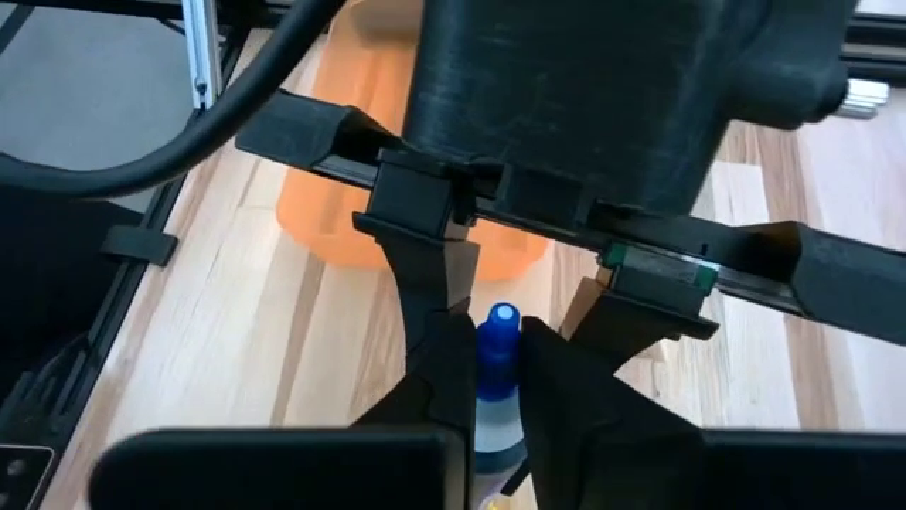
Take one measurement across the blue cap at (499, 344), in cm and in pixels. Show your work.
True size ≈ 2.1 cm
Edges: (499, 303), (499, 400)
Size in pixels = 400 − 303 = 97 px
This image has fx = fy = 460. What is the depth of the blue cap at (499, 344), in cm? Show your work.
Distance from the camera = focal length × true size / size in pixels = 460 × 2.1 / 97 = 10.0 cm
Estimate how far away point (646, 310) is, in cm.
10.9
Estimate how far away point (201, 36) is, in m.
0.405
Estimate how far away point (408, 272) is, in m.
0.129
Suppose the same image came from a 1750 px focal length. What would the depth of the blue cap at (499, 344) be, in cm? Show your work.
Distance from the camera = focal length × true size / size in pixels = 1750 × 2.1 / 97 = 37.9 cm
